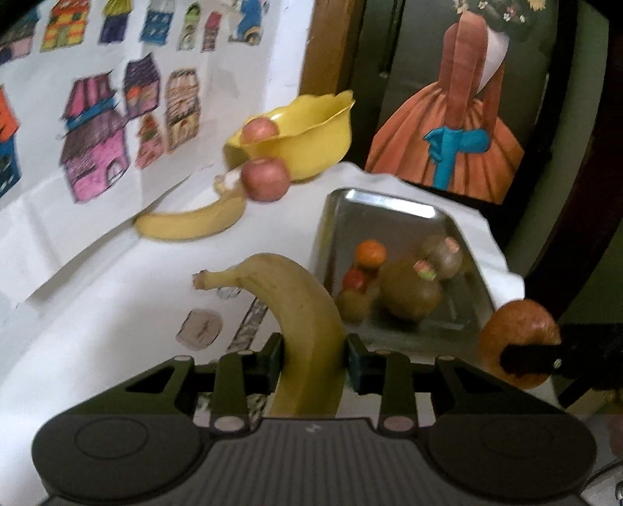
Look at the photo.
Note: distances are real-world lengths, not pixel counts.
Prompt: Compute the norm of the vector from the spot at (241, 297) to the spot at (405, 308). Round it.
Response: Roughly 14 centimeters.

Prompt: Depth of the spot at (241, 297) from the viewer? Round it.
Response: Roughly 24 centimeters.

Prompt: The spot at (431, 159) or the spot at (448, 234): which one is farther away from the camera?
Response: The spot at (431, 159).

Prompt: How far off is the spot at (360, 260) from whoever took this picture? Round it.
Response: Roughly 30 centimeters.

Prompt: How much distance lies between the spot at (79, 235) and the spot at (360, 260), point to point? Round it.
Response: Roughly 27 centimeters.

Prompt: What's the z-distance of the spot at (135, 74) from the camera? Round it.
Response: Roughly 18 centimeters.

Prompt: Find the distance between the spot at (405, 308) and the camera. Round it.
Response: Roughly 23 centimeters.

